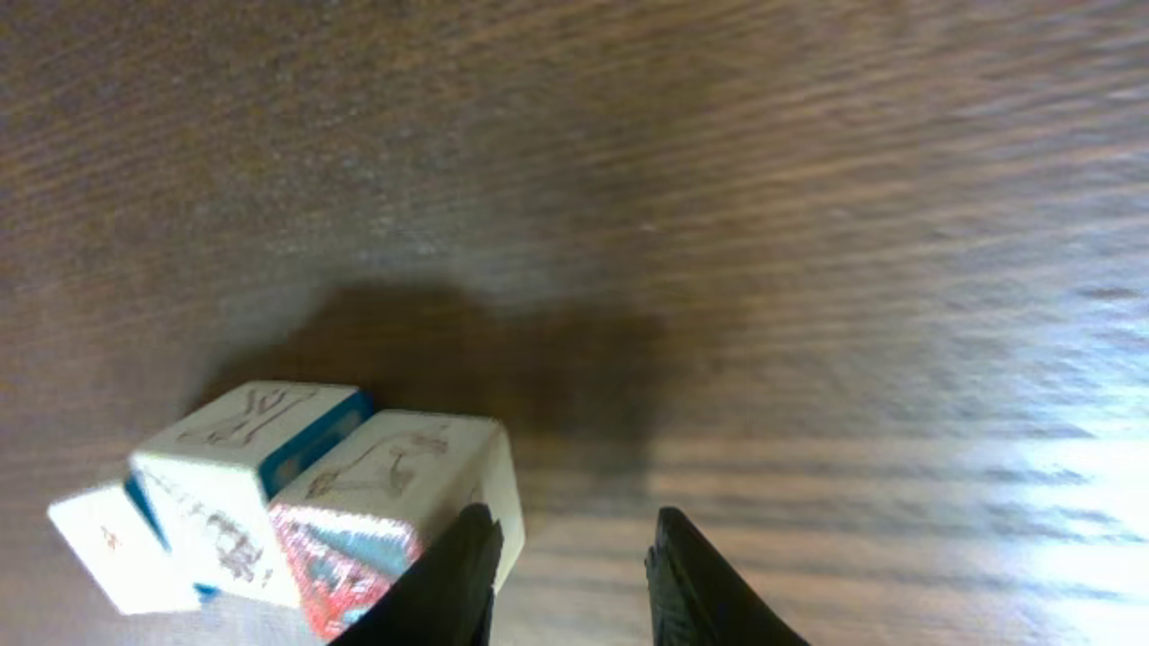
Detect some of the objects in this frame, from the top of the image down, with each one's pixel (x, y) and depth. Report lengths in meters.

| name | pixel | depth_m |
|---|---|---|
| white box | [209, 480] | 0.096 |
| white box | [361, 515] | 0.084 |
| white box | [110, 526] | 0.115 |

